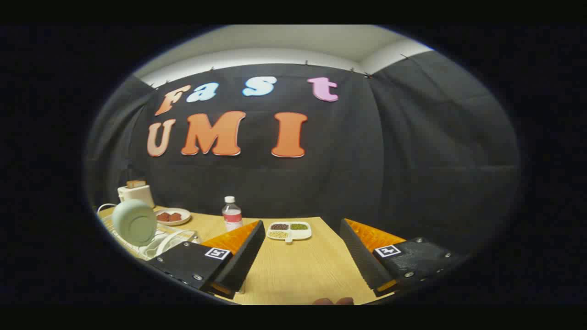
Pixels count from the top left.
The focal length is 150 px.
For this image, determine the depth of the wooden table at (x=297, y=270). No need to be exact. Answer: approximately 29 cm
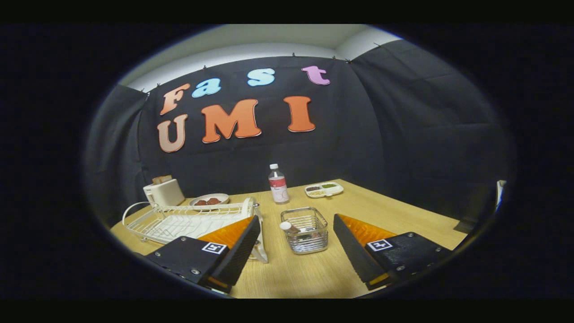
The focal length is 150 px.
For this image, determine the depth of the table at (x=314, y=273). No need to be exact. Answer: approximately 17 cm
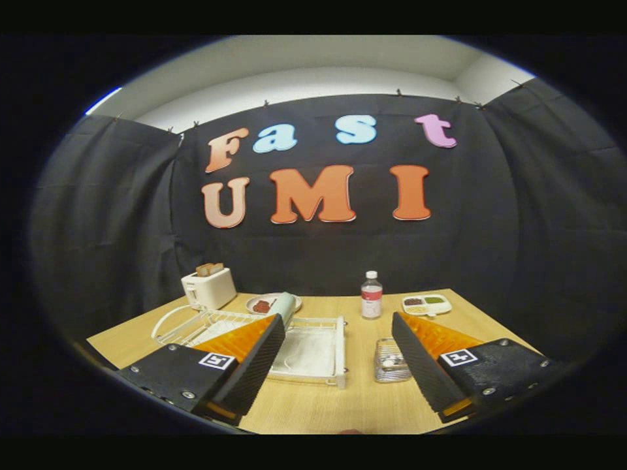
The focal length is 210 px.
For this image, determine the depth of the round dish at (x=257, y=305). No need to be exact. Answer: approximately 71 cm
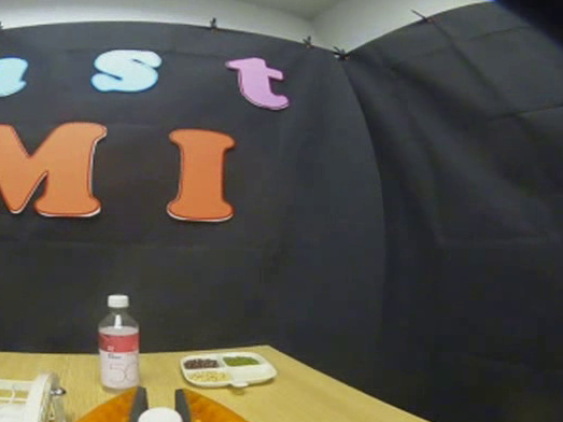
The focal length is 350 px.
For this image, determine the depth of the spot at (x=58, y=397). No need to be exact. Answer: approximately 27 cm
